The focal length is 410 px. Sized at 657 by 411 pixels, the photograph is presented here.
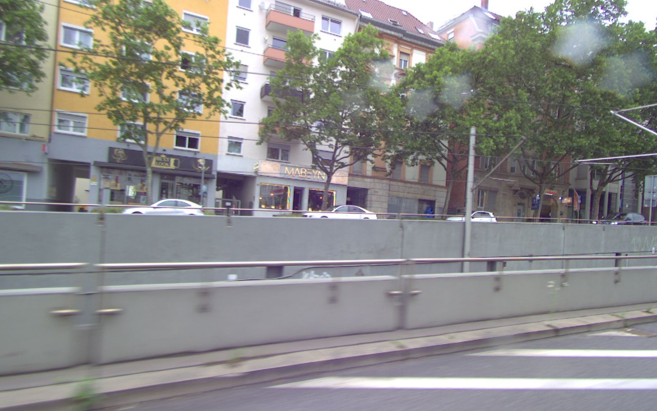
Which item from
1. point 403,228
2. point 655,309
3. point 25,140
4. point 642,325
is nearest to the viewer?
point 642,325

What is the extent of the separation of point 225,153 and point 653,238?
2875 cm

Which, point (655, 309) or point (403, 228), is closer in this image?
point (655, 309)

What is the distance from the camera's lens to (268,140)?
33274 millimetres

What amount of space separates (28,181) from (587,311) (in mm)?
30694

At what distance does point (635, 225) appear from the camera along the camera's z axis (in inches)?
935

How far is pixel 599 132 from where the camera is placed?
3738cm

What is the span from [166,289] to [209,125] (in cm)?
2162

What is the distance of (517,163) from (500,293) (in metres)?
38.2

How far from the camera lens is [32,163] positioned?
26.2 metres

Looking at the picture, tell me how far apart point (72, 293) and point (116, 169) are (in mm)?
20150

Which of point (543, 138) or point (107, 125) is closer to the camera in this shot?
point (107, 125)

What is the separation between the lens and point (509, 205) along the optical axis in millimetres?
44719

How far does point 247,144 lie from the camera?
1276 inches

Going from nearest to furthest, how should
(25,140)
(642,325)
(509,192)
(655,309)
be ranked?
(642,325)
(655,309)
(25,140)
(509,192)

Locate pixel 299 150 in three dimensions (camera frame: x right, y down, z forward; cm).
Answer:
(-240, -435, 3427)

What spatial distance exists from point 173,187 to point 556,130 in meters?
35.5

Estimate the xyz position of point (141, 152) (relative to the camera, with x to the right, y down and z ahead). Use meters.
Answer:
(-13.19, -3.59, 29.08)

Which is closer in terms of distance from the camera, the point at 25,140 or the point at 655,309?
the point at 655,309

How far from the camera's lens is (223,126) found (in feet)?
104

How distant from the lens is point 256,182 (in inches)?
1286

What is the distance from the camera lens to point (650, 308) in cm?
720

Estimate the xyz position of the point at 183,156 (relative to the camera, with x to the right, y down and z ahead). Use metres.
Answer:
(-10.68, -3.48, 30.29)
